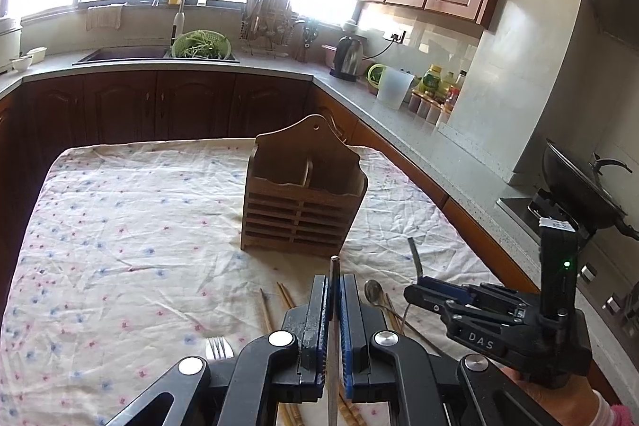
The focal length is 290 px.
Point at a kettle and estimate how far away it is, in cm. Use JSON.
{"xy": [348, 55], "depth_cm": 135.0}
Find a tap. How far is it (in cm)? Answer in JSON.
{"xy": [177, 29], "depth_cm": 119.0}
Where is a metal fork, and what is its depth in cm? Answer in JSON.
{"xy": [217, 345], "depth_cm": 26.9}
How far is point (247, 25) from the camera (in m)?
1.314
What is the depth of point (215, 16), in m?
1.336
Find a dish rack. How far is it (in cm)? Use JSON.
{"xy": [306, 185], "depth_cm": 34.8}
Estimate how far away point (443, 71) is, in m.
1.269
